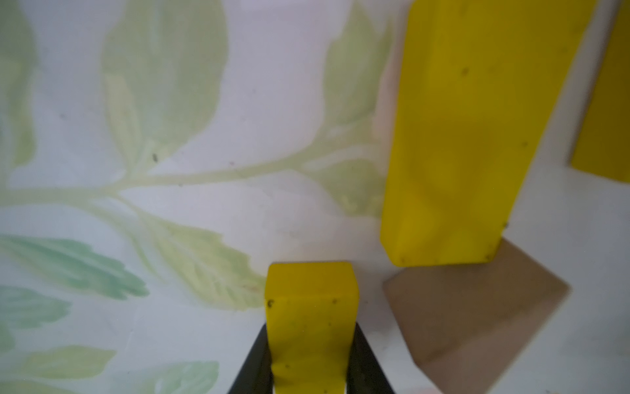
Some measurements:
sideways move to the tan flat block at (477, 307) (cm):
right 4.6
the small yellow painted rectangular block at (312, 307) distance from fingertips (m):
0.031
